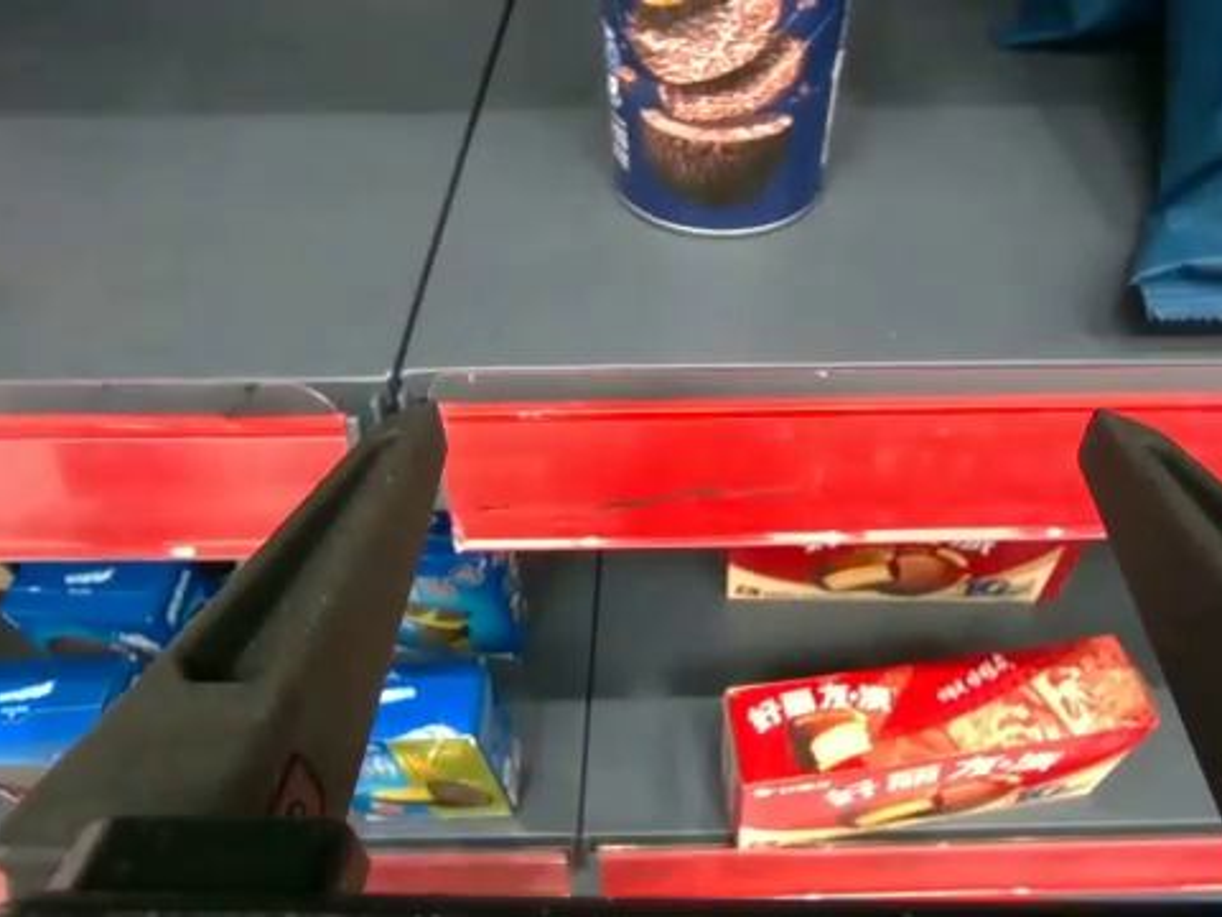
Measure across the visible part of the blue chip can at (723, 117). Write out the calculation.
Actual span ≈ 6.1 cm
Opposite edges: (612, 117), (831, 117)
Span in the image = 831 − 612 = 219 px
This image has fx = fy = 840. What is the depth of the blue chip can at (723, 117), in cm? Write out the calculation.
Depth = focal length × actual span ÷ span in the image = 840 × 6.1 ÷ 219 = 23.4 cm
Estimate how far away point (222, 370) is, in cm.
21.1
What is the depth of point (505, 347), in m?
0.213
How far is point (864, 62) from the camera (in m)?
0.303
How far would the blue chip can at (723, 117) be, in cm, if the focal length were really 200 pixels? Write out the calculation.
Depth = focal length × actual span ÷ span in the image = 200 × 6.1 ÷ 219 = 5.6 cm
